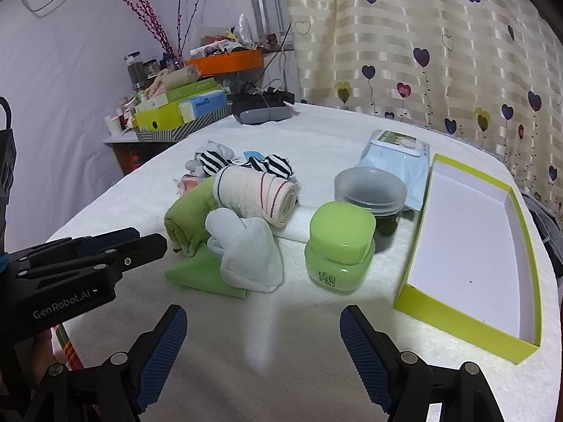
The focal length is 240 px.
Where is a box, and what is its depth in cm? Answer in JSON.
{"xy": [467, 272], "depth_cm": 17.5}
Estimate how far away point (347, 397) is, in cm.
13.2
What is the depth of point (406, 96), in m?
0.543
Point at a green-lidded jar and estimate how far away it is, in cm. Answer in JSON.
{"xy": [340, 247], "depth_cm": 15.6}
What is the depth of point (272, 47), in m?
0.704
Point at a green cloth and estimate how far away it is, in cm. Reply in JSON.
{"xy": [198, 272], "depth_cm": 21.4}
